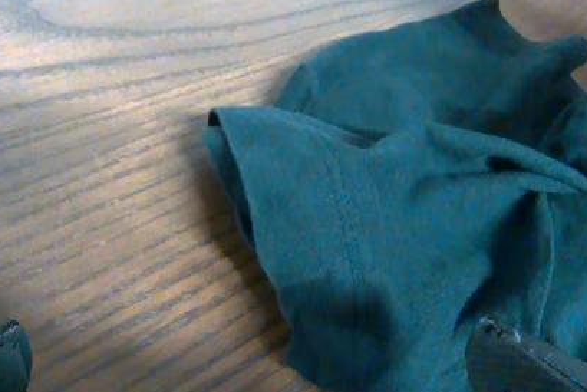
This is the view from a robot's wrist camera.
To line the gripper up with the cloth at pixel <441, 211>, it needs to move 6.3 cm right.
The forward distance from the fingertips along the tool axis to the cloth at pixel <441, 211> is 6.3 cm.
